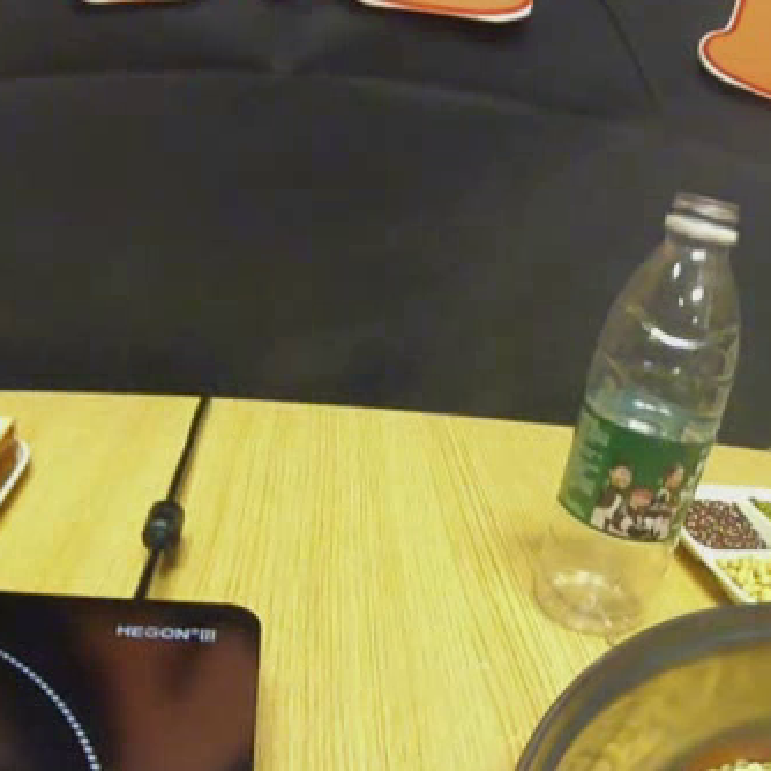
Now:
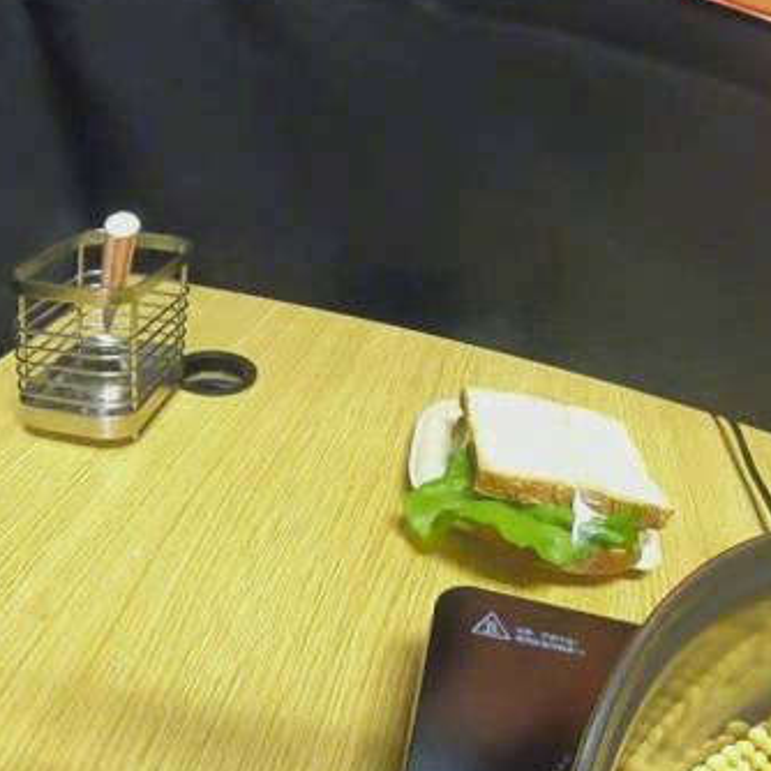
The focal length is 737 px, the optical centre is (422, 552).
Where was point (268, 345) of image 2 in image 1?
out of view
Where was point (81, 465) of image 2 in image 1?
out of view
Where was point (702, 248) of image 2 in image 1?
[163, 236]
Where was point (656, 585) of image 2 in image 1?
out of view
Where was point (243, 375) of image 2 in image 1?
out of view
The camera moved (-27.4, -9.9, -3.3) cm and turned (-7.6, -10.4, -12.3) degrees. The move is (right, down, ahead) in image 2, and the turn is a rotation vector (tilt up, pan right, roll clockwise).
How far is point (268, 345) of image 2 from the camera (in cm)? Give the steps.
In image 1: out of view, so can't triangulate
Depth by eye ~ 49.7 cm
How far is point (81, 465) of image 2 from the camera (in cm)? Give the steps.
In image 1: out of view, so can't triangulate
Depth by eye ~ 35.8 cm
